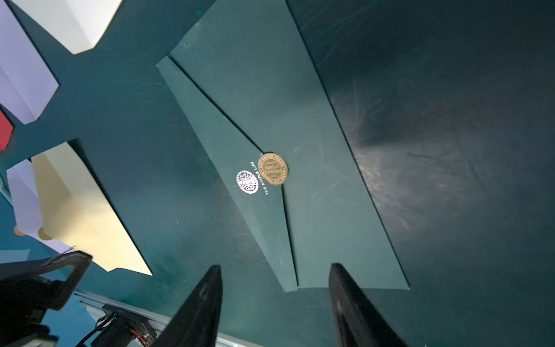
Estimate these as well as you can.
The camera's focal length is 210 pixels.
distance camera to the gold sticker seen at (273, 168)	16.2 cm
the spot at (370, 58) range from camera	10.8 cm
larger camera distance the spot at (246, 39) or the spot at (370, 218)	the spot at (370, 218)
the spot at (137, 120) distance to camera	20.0 cm
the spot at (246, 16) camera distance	12.1 cm
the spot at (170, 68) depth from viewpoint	15.8 cm
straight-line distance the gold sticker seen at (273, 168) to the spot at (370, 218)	7.5 cm
